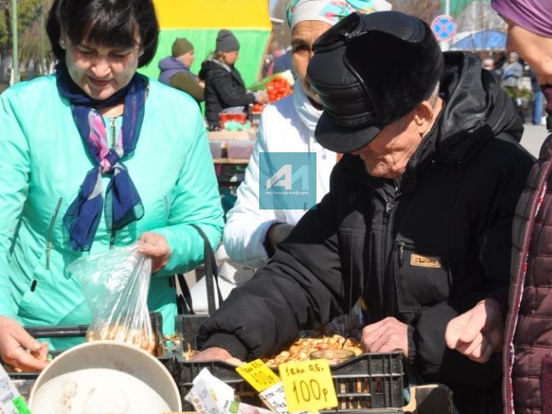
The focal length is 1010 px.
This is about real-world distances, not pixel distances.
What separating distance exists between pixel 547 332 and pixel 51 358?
146 cm

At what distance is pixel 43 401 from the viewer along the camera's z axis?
2597mm

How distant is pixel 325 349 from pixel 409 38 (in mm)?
952

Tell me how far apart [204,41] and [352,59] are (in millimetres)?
22995

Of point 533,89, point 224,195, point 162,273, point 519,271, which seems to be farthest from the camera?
point 533,89

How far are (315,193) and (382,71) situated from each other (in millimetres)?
1296

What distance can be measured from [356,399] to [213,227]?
1.02 meters

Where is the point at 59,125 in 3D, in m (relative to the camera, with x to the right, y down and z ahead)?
(-0.68, -0.26, 3.20)

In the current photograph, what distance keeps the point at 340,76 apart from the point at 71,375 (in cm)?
105

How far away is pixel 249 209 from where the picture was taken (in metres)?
3.90

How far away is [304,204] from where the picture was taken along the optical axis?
12.8 ft

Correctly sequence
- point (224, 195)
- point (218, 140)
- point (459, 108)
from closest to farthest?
point (459, 108) < point (224, 195) < point (218, 140)

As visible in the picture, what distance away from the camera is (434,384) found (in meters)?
2.67

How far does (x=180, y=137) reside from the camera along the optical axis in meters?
3.34

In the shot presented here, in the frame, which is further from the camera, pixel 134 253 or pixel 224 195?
pixel 224 195

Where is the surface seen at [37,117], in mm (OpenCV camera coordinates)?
(-749, -282, 3177)

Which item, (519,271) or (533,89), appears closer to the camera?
(519,271)

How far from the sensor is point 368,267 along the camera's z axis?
294cm

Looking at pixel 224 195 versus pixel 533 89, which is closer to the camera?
pixel 224 195

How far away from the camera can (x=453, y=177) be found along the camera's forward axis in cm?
277

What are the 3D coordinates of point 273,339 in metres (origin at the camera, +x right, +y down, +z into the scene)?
(-0.01, 0.39, 2.98)

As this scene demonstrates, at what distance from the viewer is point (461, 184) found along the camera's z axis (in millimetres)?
2749

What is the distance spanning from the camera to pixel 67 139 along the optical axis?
3.20 m
